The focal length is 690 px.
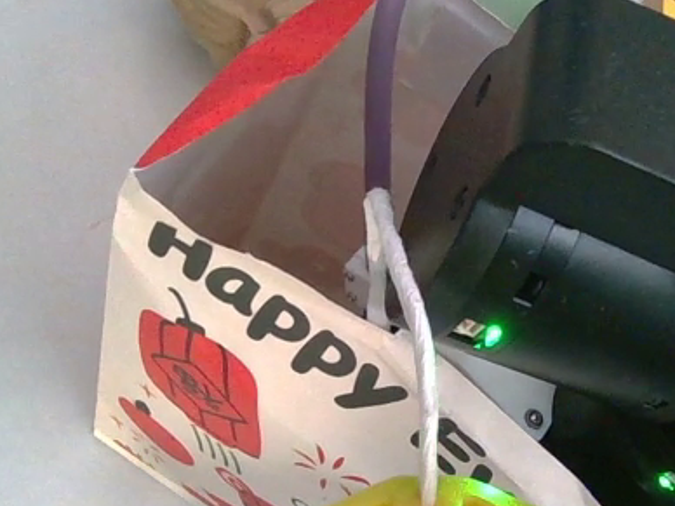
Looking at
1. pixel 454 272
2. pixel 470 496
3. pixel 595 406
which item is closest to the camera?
pixel 470 496

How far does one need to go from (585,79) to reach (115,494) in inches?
12.98

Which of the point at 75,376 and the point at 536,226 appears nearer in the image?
the point at 536,226

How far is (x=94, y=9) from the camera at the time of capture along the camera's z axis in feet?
1.570

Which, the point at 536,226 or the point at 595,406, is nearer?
the point at 536,226

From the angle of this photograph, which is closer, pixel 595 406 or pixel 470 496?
pixel 470 496

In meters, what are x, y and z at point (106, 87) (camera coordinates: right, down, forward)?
(-0.145, -0.105, 0.455)

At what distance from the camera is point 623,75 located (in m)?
0.096

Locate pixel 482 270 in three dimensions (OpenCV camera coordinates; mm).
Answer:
(23, 3, 106)

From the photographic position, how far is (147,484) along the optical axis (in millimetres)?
358

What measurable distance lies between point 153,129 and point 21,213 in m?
0.095

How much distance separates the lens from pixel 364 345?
12.7 centimetres

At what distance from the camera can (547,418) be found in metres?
0.200

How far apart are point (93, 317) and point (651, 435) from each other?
310 millimetres

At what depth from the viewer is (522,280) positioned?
106 mm

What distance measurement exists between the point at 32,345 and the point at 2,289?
35 millimetres

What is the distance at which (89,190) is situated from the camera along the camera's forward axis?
16.54 inches

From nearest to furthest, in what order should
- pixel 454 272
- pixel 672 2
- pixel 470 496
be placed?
pixel 470 496 → pixel 454 272 → pixel 672 2

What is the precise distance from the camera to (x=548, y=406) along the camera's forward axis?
0.201m

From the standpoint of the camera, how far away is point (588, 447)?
18.1cm

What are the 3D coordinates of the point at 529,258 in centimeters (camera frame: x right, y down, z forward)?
(3.0, 0.1, 10.4)

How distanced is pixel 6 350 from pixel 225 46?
0.213 m

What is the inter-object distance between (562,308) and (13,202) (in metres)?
0.368
